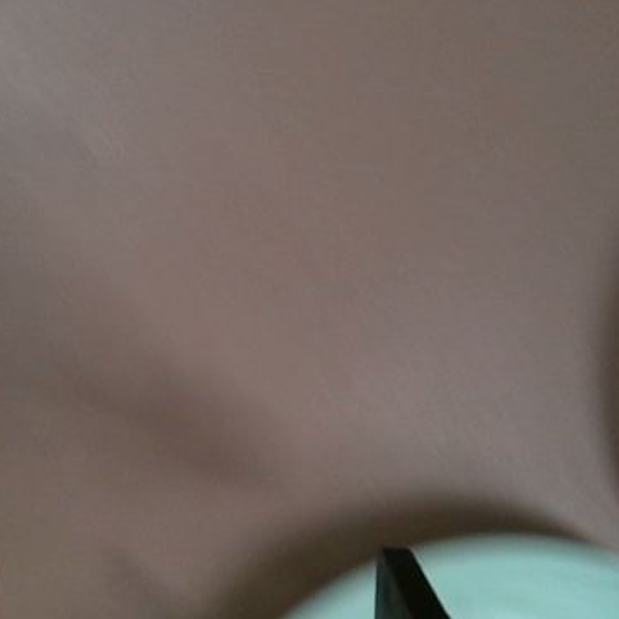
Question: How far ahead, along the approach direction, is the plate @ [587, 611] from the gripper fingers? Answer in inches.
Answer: 1.8 in or so.

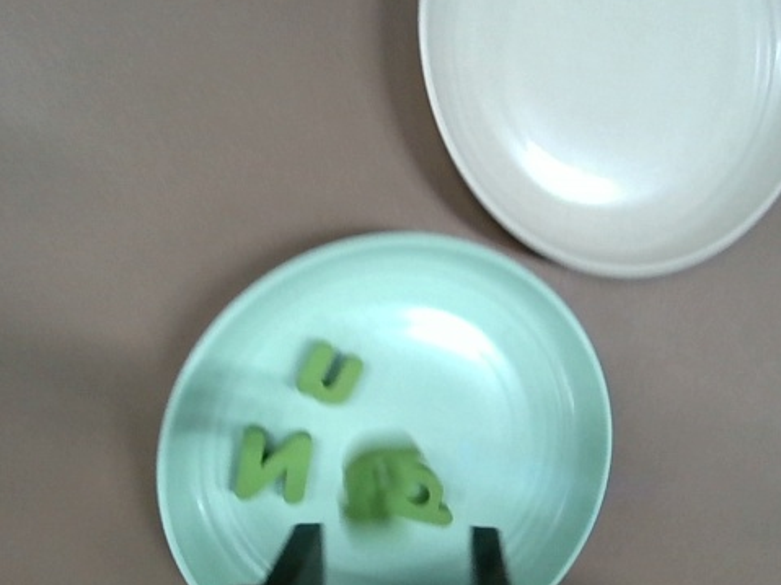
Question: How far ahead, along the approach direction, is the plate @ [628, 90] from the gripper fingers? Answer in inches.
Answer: 5.6 in or so.

